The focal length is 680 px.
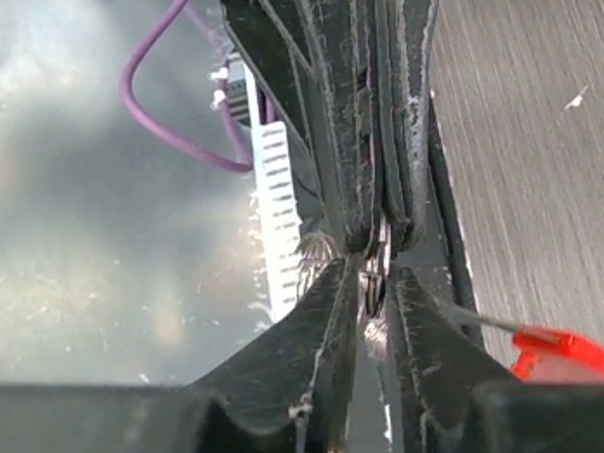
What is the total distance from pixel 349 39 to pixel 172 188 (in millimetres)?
425

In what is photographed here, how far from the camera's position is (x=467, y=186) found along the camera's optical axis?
46.6 cm

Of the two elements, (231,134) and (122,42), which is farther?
(122,42)

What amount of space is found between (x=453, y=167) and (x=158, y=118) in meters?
0.24

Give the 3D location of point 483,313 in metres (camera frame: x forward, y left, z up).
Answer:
(0.440, -0.120, -0.057)

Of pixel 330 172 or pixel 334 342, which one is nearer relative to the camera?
pixel 334 342

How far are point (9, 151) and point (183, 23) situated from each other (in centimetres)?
18.4

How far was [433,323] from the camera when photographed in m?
0.10

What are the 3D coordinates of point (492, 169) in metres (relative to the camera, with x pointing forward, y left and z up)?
(0.463, -0.133, 0.040)

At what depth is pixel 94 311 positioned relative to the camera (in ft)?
1.75

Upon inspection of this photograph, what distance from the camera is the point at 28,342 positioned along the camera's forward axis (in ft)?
1.78

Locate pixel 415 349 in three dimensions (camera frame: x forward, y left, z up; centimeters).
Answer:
(9.4, -1.6, -1.7)

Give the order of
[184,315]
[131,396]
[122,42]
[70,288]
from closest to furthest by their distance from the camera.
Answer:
[131,396], [184,315], [70,288], [122,42]

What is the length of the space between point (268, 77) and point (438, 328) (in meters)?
0.09

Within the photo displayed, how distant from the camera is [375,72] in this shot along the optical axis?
137 mm

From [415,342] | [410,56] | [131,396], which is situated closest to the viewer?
[131,396]

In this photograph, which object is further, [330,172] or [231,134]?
[231,134]

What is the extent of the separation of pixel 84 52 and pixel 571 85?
41.3cm

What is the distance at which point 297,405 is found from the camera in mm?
74

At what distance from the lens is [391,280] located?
0.13 m

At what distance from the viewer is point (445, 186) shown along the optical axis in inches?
18.62

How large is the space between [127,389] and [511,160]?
0.46 metres

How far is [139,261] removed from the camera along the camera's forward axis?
533 millimetres
